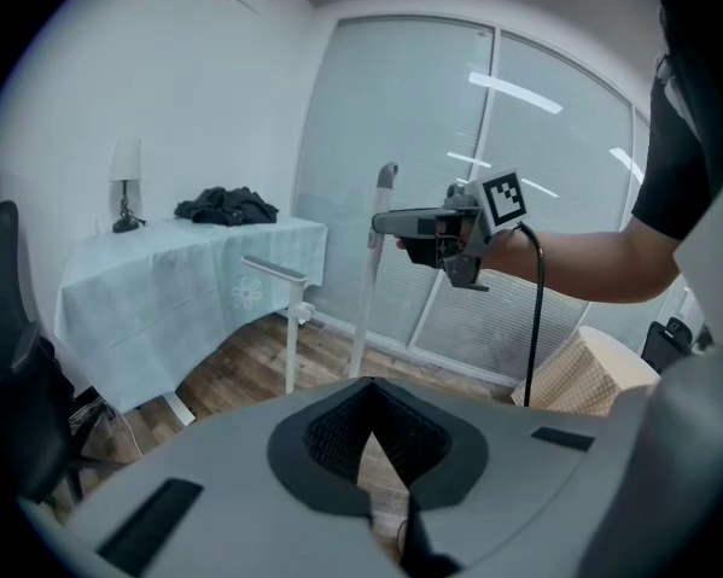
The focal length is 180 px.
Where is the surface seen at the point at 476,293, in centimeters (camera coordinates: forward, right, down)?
(100.1, 69.9, 3.0)

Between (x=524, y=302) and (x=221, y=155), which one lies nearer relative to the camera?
(x=221, y=155)

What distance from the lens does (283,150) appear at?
3.382 ft

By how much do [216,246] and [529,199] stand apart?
144.0 centimetres

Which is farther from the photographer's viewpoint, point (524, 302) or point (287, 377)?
point (524, 302)

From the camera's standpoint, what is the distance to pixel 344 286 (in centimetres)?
128.8

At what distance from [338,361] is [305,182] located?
120.4 centimetres

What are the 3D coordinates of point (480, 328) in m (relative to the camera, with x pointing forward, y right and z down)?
(1.068, 0.794, 0.268)

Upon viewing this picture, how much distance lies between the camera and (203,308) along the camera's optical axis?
0.525 m

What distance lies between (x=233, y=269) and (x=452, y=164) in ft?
3.751

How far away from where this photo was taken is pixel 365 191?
100.7cm

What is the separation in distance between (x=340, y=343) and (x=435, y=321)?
681 millimetres

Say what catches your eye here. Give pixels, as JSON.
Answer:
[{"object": "cloth-covered bench", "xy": [186, 284]}]

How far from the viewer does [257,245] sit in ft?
2.250

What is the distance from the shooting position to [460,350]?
1178 mm

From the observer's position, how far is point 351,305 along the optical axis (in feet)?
4.363

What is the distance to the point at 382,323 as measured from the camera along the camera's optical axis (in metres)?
1.301

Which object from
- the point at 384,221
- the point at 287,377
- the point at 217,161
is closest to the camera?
the point at 384,221
